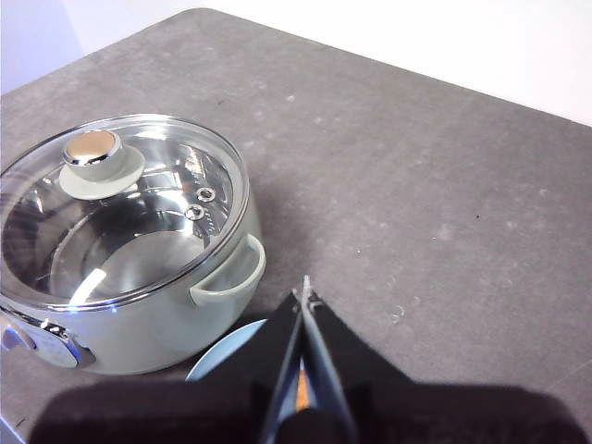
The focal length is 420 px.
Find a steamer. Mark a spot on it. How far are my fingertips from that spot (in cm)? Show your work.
Where the fingertips would meet: at (303, 301), depth ≈ 13.4 cm
Steamer: at (162, 319), depth ≈ 33.0 cm
Ahead = object depth - fingertip depth = 33.0 - 13.4 = 19.6 cm
Right of the fingertips ≈ -11.1 cm
Down from the fingertips ≈ 5.2 cm
Straight-line distance = √(ahead² + right² + down²) = √(19.6² + (-11.1)² + 5.2²) = 23.1 cm
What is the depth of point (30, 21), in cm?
127.0
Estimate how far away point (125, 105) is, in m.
0.715
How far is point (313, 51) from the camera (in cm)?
84.0
